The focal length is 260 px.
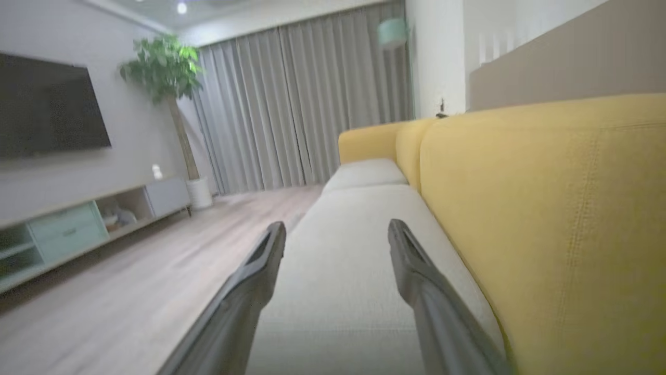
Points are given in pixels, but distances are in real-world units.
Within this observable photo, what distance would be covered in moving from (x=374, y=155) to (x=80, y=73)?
105.46 inches

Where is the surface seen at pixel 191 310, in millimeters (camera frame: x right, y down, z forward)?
(-653, 469, 1167)

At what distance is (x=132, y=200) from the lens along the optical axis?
2344 millimetres

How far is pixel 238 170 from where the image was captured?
3.720 metres

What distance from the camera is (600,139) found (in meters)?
0.299

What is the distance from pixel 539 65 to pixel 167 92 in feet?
10.917

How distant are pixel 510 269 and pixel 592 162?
0.220 metres

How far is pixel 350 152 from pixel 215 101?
7.029 ft

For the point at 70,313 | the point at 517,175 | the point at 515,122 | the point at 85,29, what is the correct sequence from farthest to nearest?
1. the point at 85,29
2. the point at 70,313
3. the point at 515,122
4. the point at 517,175

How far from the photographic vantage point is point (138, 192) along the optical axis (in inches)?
90.90

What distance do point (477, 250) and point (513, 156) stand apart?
0.246 meters

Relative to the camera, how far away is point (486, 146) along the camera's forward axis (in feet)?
1.818

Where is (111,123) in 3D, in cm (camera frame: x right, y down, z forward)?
(-209.9, -79.8, 235.5)

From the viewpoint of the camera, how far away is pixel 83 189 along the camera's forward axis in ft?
6.797

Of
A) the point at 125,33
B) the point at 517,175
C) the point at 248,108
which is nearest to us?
the point at 517,175

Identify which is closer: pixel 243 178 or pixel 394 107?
pixel 394 107

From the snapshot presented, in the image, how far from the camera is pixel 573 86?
661 mm

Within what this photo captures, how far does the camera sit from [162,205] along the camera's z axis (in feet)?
8.037

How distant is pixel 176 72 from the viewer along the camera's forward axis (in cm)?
268.0

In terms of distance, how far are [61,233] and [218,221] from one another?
3.709ft

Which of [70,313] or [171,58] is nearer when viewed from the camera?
[70,313]

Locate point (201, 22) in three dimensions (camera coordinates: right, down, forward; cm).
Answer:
(-168.4, -236.3, 318.7)
